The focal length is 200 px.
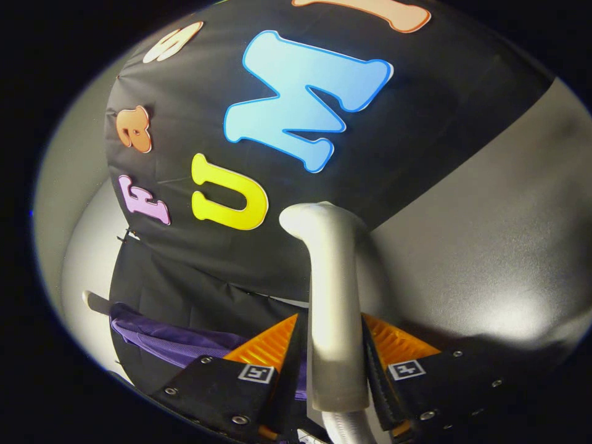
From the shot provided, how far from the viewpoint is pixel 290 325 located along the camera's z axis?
11.7cm

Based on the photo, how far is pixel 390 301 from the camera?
146 mm

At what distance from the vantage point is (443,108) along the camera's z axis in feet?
0.90

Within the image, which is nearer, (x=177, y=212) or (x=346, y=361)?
(x=346, y=361)

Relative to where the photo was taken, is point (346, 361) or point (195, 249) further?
point (195, 249)

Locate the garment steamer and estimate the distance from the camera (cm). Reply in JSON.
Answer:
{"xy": [333, 289], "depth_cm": 11.7}

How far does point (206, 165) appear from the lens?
56.9cm

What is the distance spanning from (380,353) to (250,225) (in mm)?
691

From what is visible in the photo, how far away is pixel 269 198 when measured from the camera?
61.7cm

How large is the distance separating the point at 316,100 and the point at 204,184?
0.47 meters

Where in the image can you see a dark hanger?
(98, 303)

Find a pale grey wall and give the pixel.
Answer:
(73, 161)

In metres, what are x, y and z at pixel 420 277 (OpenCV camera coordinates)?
(0.092, 0.048, 0.126)

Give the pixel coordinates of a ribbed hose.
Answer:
(348, 429)

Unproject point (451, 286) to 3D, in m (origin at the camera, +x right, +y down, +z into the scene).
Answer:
(0.099, 0.048, 0.096)

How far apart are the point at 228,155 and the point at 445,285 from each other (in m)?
0.58

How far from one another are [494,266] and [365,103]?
16.14 inches

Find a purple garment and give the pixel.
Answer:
(171, 340)

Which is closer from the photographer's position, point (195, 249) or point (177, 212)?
point (177, 212)

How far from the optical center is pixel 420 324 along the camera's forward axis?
0.350 feet

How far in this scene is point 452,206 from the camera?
116mm

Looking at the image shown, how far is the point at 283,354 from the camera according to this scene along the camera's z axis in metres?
0.08
